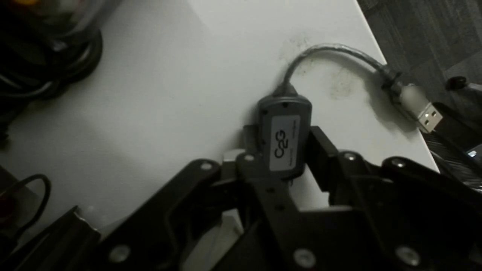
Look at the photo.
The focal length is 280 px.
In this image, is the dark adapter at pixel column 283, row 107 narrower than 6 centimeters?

yes

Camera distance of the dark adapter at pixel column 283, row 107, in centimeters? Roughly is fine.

15 centimeters

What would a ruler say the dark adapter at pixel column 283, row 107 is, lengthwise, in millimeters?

56 millimeters

